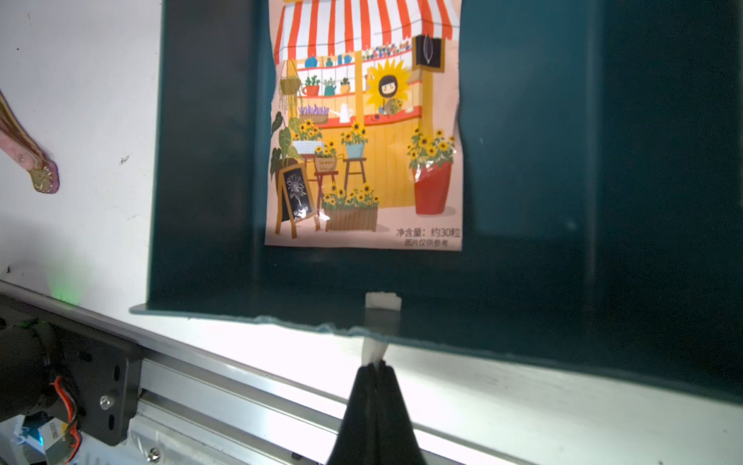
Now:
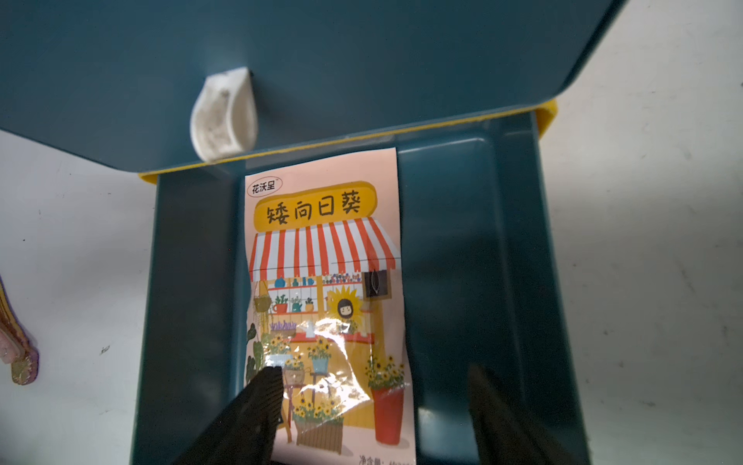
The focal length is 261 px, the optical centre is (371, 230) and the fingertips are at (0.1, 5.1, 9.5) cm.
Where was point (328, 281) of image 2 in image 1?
[369, 56]
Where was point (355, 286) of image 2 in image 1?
[402, 57]
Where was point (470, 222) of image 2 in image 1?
out of view
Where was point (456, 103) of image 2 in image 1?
out of view
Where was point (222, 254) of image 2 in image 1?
[244, 35]
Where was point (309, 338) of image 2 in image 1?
[343, 124]
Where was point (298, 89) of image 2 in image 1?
out of view
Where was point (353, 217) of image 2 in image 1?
out of view
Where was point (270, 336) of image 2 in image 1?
[298, 121]
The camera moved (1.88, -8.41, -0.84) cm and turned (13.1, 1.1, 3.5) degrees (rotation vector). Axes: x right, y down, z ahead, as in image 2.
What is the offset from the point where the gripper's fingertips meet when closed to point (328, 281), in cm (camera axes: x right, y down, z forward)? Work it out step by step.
In image 1: (369, 56)
Lens distortion: small, but non-square pixels can throw off triangulation
Estimated depth: about 16.5 cm
Right of the camera: about -2.7 cm
Down from the camera: about 3.0 cm
From the fingertips = (right, down, depth) - fingertips = (-2.7, 3.0, 16.5) - (0.1, 5.1, 9.5) = (-2.8, -2.1, 7.0) cm
Would the fingertips close on that exact spot? no
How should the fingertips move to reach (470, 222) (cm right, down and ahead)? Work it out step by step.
In image 1: out of view, so can't triangulate
Estimated depth: about 15.6 cm
Right of the camera = (x - centre x) * depth / focal length = (470 - 371) * 15.6 / 261 = 5.9 cm
Down from the camera = (y - centre y) * depth / focal length = (222 - 230) * 15.6 / 261 = -0.5 cm
From the fingertips = (right, down, depth) - fingertips = (5.9, -0.5, 15.6) - (0.1, 5.1, 9.5) = (5.8, -5.6, 6.1) cm
Would the fingertips close on that exact spot? no
